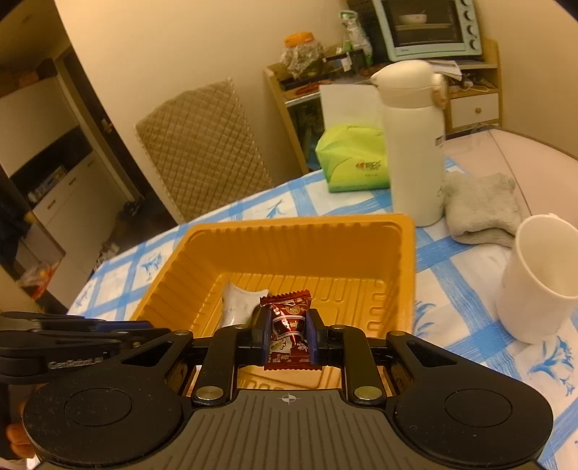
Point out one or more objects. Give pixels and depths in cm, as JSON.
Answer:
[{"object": "dark red wrapped candy", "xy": [287, 310], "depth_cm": 13.8}, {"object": "white packet", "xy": [242, 303], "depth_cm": 28.0}, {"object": "tray", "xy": [289, 222], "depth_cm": 27.8}]

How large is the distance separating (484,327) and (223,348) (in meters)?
0.230

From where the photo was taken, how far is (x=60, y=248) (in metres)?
1.633

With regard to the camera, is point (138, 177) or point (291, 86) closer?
point (291, 86)

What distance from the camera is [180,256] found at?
0.316m

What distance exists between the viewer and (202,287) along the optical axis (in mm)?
335

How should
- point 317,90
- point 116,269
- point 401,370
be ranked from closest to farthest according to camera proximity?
point 401,370 → point 116,269 → point 317,90

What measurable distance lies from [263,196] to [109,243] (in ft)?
8.028

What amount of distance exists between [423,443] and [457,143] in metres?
0.521

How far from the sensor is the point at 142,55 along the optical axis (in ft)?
2.658

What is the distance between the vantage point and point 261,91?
101.9 centimetres

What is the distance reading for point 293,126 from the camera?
0.779 meters

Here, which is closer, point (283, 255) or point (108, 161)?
point (283, 255)

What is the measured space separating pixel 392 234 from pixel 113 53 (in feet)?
4.393

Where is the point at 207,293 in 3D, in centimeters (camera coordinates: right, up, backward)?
(-10.6, -5.6, -33.8)

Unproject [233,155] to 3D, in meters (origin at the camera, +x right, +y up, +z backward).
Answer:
(-0.220, 0.370, -0.994)

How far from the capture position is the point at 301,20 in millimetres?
814

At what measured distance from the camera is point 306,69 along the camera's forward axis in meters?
0.804
